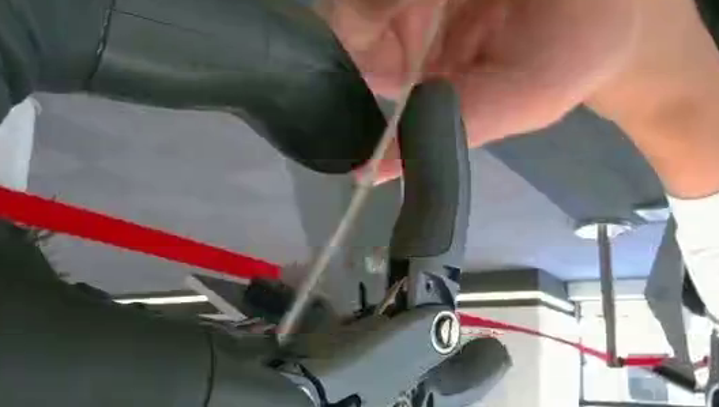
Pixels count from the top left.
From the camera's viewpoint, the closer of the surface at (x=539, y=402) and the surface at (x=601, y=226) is the surface at (x=601, y=226).
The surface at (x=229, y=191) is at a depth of 354 cm.
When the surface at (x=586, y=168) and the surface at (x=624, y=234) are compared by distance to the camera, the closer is the surface at (x=586, y=168).
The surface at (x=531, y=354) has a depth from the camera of 441 cm.
